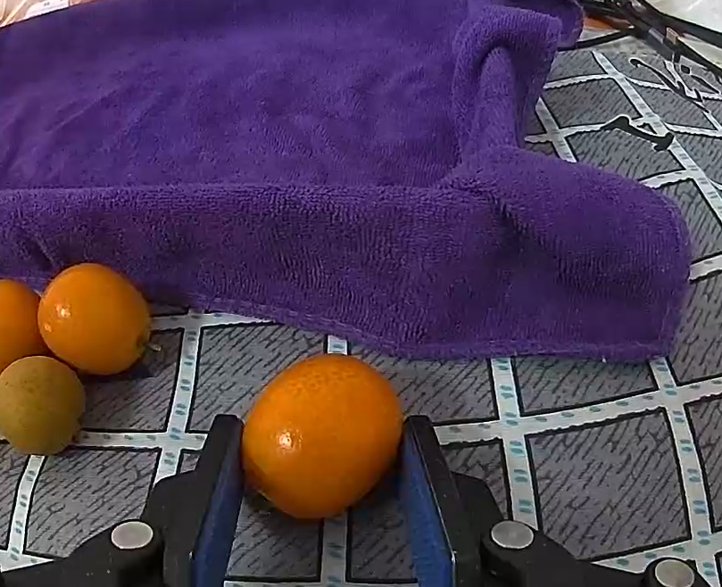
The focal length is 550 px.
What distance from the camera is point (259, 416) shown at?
0.355 feet

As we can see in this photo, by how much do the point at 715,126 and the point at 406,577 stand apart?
8.63 inches

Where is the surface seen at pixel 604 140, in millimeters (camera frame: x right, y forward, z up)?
(94, 190, 58)

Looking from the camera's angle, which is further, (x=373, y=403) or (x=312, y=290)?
(x=312, y=290)

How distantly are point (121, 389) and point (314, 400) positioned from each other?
0.069m

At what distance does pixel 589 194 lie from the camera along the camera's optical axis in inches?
4.89

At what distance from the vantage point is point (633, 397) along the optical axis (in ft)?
0.407

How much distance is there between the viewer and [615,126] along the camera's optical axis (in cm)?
19.5

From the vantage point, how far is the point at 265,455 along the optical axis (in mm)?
103

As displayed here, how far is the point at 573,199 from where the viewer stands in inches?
4.87

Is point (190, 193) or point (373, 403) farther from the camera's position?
point (190, 193)

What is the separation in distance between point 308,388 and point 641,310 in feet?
0.283

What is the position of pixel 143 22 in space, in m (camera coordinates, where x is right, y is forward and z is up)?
(-0.131, 0.289, 0.167)

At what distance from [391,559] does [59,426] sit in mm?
88

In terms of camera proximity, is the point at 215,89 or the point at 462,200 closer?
the point at 462,200

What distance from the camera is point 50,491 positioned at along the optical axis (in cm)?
12.2

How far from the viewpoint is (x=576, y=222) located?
0.405 ft

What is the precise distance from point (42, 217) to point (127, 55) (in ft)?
0.627

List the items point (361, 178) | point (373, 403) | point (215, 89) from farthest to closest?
point (215, 89) → point (361, 178) → point (373, 403)

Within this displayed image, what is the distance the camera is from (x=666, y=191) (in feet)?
0.536

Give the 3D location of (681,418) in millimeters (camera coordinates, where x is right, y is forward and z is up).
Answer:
(80, 117, -31)

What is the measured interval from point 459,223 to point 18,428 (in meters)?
0.121

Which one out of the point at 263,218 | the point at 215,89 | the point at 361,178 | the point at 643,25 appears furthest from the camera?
the point at 643,25
